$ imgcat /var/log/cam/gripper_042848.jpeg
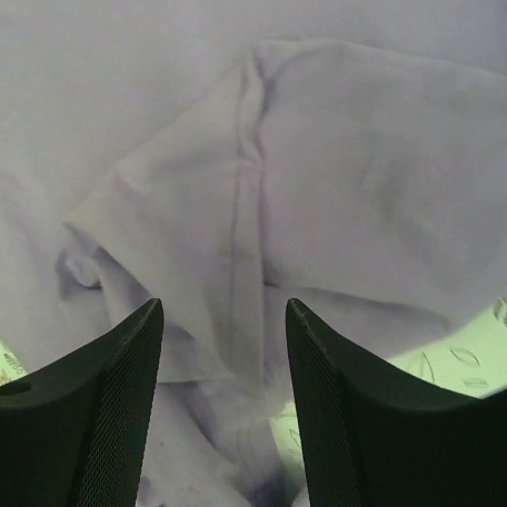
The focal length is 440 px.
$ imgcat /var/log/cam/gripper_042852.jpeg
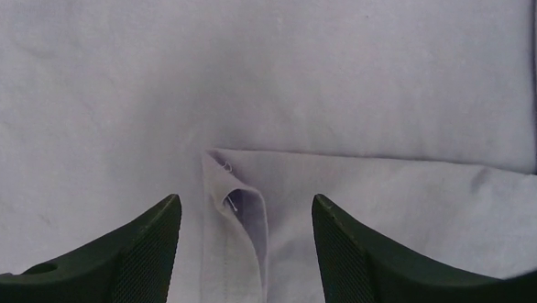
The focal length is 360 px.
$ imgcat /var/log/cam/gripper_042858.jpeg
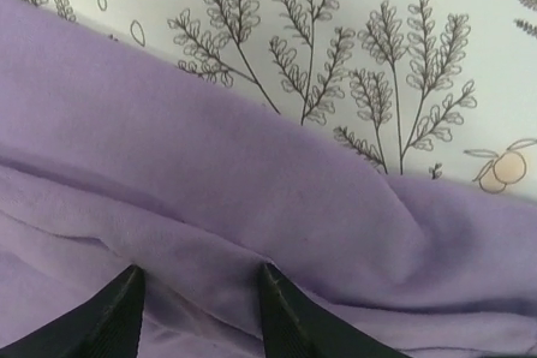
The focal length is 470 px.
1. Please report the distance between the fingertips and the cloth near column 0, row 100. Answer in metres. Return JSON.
{"value_m": 0.08}
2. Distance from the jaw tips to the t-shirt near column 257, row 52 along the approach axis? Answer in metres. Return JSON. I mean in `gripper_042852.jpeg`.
{"value_m": 0.08}
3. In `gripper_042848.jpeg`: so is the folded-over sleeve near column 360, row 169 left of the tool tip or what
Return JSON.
{"value": false}
